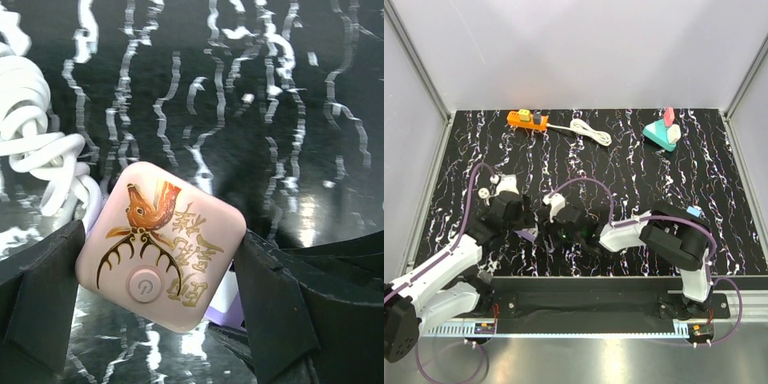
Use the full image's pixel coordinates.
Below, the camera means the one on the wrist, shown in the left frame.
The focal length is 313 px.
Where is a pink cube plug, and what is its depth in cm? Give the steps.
Pixel: (163, 240)
Opposite edges: (128, 310), (191, 185)
Size in the image = sqrt((191 - 128)^2 + (310 - 185)^2) = 140 px
Physical size: about 5.4 cm
Distance = focal length * physical size / size in the image = 313 * 5.4 / 140 = 12.1 cm
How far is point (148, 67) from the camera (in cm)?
22.1
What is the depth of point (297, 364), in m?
0.08
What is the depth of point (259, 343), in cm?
11.2
